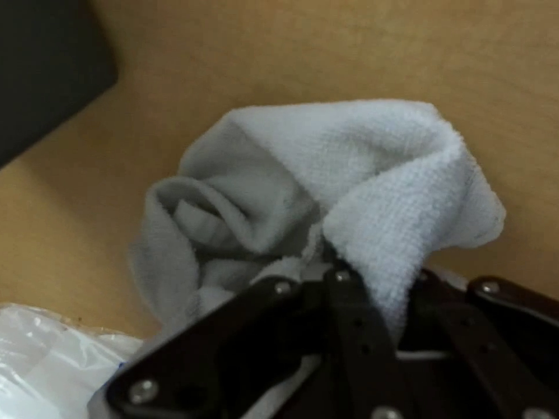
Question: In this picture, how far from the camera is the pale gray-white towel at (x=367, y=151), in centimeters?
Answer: ~14.6 cm.

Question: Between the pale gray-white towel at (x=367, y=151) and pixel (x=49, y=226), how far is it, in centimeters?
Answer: ~25.5 cm.

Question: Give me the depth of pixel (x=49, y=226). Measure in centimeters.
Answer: ~30.6 cm.

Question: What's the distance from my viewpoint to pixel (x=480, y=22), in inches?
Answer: ~7.0 in.

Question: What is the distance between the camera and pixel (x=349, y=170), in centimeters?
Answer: ~14.9 cm.

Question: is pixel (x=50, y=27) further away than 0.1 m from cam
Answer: Yes.

